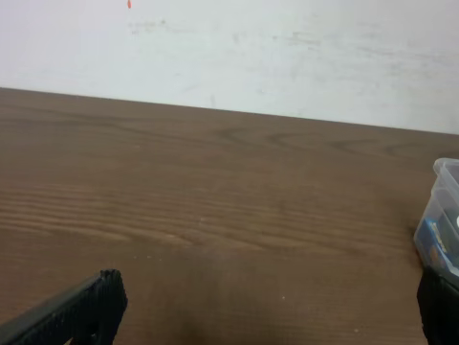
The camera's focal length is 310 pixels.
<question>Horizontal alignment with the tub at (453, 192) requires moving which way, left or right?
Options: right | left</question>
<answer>right</answer>
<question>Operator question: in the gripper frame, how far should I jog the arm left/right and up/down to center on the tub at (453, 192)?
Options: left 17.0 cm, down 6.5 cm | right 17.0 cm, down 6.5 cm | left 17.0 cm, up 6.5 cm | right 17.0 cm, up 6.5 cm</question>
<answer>right 17.0 cm, down 6.5 cm</answer>
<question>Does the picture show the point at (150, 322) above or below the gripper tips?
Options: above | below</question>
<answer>below</answer>
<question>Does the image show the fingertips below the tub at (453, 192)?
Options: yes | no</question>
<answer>yes</answer>
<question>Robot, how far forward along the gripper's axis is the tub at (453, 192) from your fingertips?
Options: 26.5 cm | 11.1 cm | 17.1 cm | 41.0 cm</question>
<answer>17.1 cm</answer>
